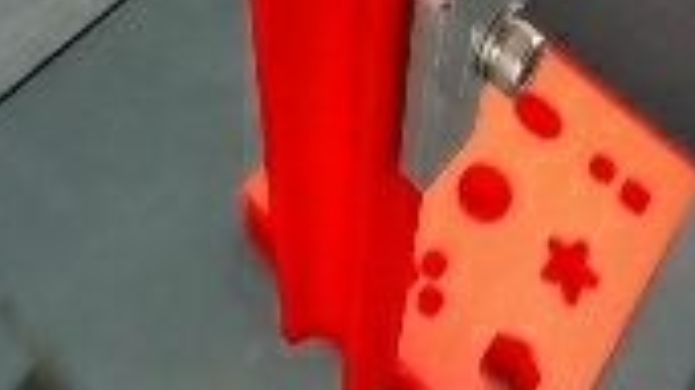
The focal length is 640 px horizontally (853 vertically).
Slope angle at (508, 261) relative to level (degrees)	1
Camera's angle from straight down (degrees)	33
